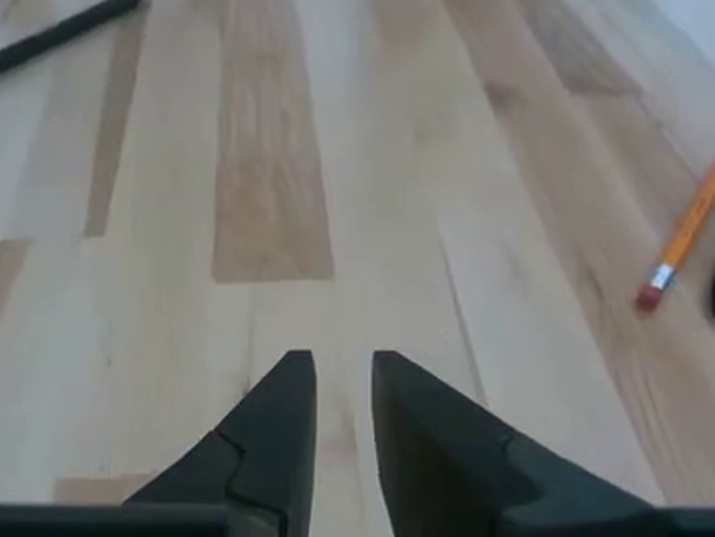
From the end effector fingertips to the black pen at [117, 4] it is 33.9 centimetres.
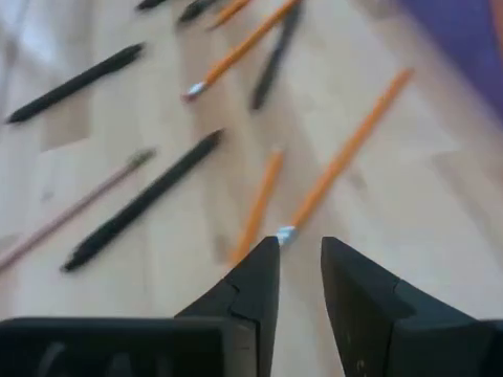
From the end effector fingertips to the black pen at [104, 235] it is 17.0 centimetres.
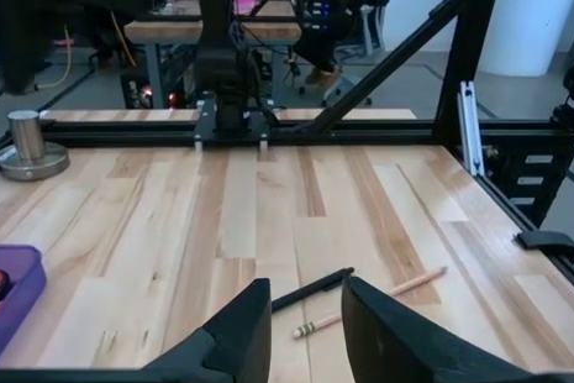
From the end effector fingertips to the pencil at [314, 326] it is 25.5 centimetres.
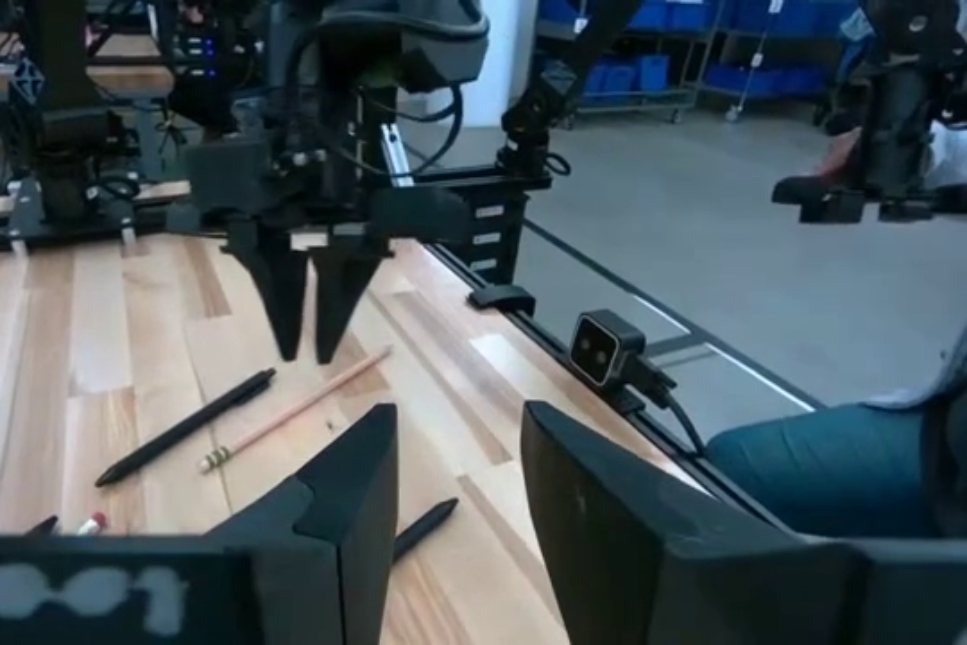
From the end effector fingertips to the pencil at [226, 450] it is 29.9 centimetres.
